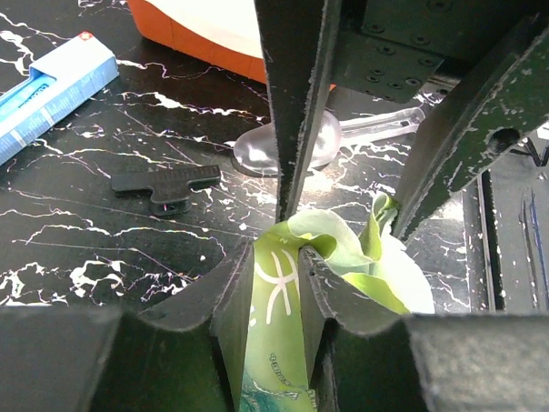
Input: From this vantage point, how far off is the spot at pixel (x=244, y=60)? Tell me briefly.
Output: The camera sees the spot at pixel (x=244, y=60) at a depth of 37 cm.
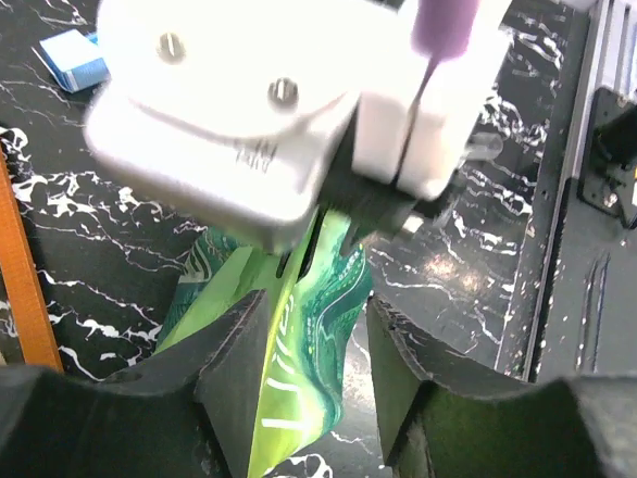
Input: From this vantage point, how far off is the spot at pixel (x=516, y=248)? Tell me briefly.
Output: The camera sees the spot at pixel (x=516, y=248) at a depth of 47 cm.
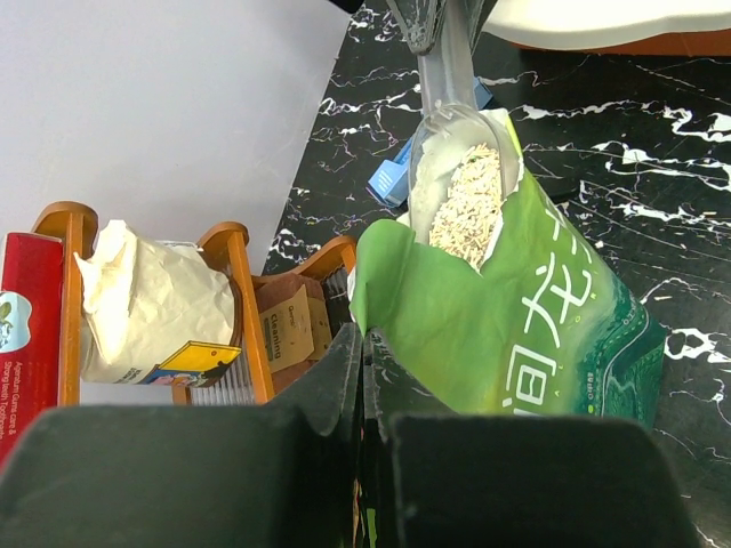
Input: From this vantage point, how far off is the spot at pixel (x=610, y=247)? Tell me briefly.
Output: The camera sees the spot at pixel (x=610, y=247) at a depth of 37 cm.
